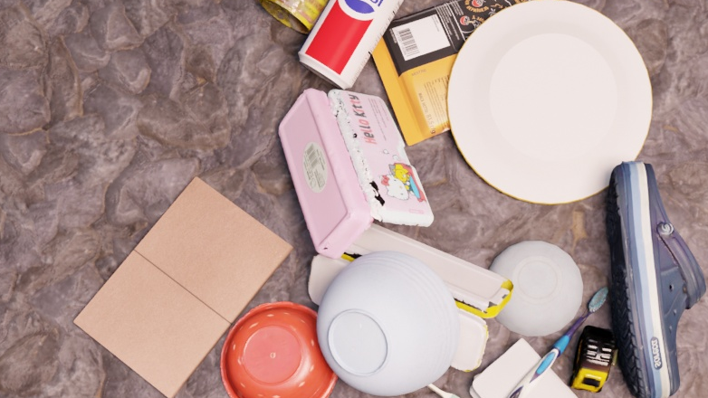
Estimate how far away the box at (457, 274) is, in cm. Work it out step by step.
Opposite edges: (315, 255), (488, 336)
Actual size: about 20.2 cm
Size in the image = sqrt((488 - 315)^2 + (336 - 255)^2) = 191 px
Focal length: about 830 px
Distance = focal length * actual size / size in the image = 830 * 20.2 / 191 = 87.8 cm
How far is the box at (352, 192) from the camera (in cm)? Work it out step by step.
Opposite edges: (305, 89), (358, 238)
Actual size: about 17.1 cm
Size in the image = sqrt((358 - 305)^2 + (238 - 89)^2) = 158 px
Distance = focal length * actual size / size in the image = 830 * 17.1 / 158 = 89.8 cm
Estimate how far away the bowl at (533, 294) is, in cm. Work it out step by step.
Opposite edges: (536, 240), (536, 337)
Actual size: about 10.3 cm
Size in the image = 337 - 240 = 97 px
Distance = focal length * actual size / size in the image = 830 * 10.3 / 97 = 88.1 cm
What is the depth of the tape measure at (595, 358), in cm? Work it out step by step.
Opposite edges: (600, 327), (588, 391)
Actual size: about 6.7 cm
Size in the image = sqrt((600 - 588)^2 + (391 - 327)^2) = 65 px
Distance = focal length * actual size / size in the image = 830 * 6.7 / 65 = 85.6 cm
